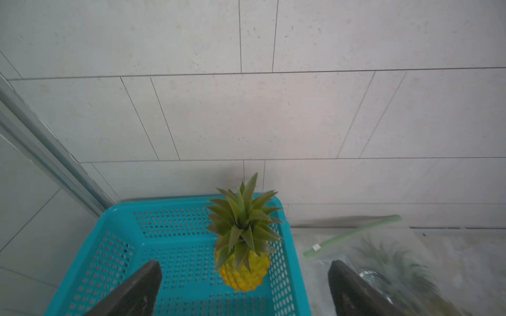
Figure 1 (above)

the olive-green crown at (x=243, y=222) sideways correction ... 0.3 centimeters to the left
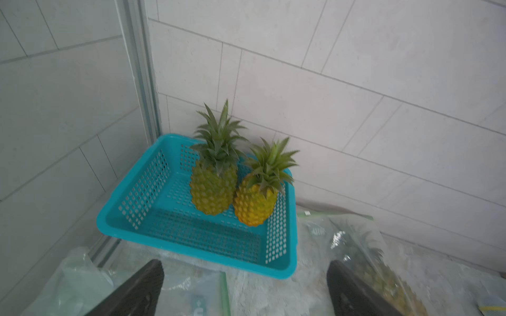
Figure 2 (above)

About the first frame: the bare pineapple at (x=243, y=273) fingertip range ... 19.2 centimeters
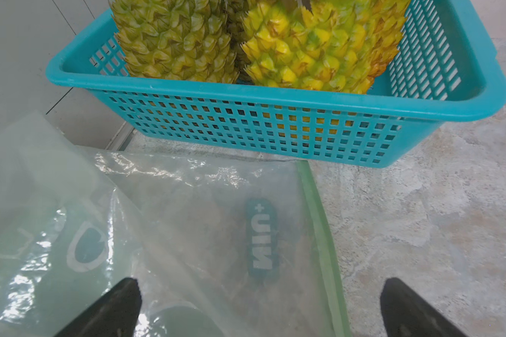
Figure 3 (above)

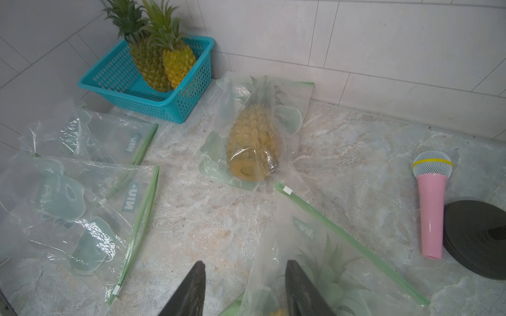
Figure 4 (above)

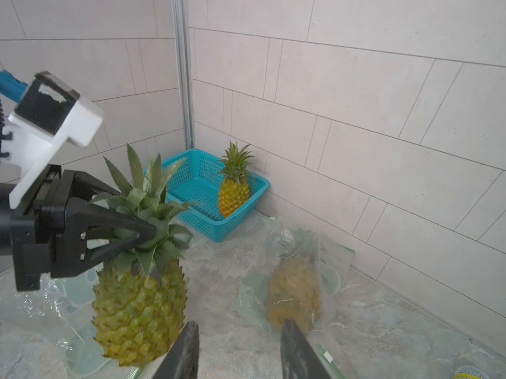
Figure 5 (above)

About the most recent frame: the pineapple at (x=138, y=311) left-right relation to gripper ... left
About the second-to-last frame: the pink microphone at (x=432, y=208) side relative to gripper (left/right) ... right
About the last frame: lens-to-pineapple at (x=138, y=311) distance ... 25.3 centimeters
